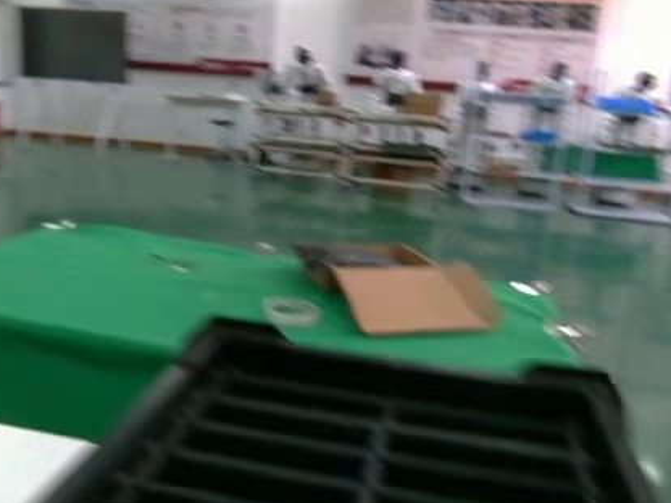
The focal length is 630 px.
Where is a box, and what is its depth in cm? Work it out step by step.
Location: (399, 294)
Endpoints: (327, 291), (487, 285)
Size in the image = √((487 − 327)² + (291 − 285)²) = 160 px
Physical size ≈ 30.2 cm
Depth = focal length × physical size / size in the image = 630 × 30.2 / 160 = 118.9 cm
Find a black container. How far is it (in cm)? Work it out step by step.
Location: (308, 495)
Endpoints: (68, 481), (644, 481)
Size in the image = 644 − 68 = 576 px
Physical size ≈ 35.9 cm
Depth = focal length × physical size / size in the image = 630 × 35.9 / 576 = 39.3 cm
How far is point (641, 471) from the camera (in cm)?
42.2
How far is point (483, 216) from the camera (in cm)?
594.2
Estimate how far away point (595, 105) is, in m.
5.92
